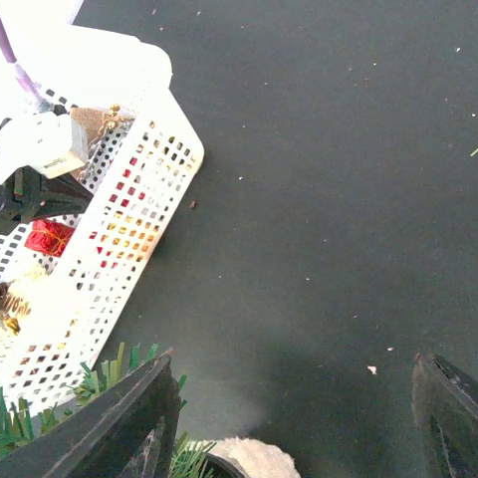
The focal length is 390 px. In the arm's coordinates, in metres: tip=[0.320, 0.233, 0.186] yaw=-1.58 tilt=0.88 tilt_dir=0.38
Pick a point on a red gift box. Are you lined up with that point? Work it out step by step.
Red gift box: at (48, 238)
Where the gripper would land if it went straight down: (412, 376)
Gap right in the image: about -0.347 m
Gap up in the image: about 0.134 m
Image right, in the arm's axes = (cos(yaw), sin(yaw)) = (cos(-1.58), sin(-1.58)) = (-0.009, -1.000)
Image up, in the arm's axes = (-sin(yaw), cos(yaw)) = (1.000, -0.009)
Move = gap right * image right + gap up * image up = -0.347 * (-0.009, -1.000) + 0.134 * (1.000, -0.009) = (0.137, 0.346) m
New position = tip + move = (0.320, 0.233) + (0.137, 0.346) = (0.457, 0.579) m
Distance to move = sqrt(0.137^2 + 0.346^2) = 0.372 m
Lined up (within 0.02 m)? 0.372 >= 0.02, so no
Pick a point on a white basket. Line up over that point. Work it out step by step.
White basket: at (147, 164)
Where the gripper would land if it went straight down: (412, 376)
Gap right in the image: about -0.169 m
Gap up in the image: about 0.153 m
Image right, in the arm's axes = (cos(yaw), sin(yaw)) = (cos(-1.58), sin(-1.58)) = (-0.009, -1.000)
Image up, in the arm's axes = (-sin(yaw), cos(yaw)) = (1.000, -0.009)
Move = gap right * image right + gap up * image up = -0.169 * (-0.009, -1.000) + 0.153 * (1.000, -0.009) = (0.155, 0.168) m
New position = tip + move = (0.320, 0.233) + (0.155, 0.168) = (0.475, 0.401) m
Distance to move = sqrt(0.155^2 + 0.168^2) = 0.229 m
Lined up before the move (within 0.02 m)? 0.229 >= 0.02, so no
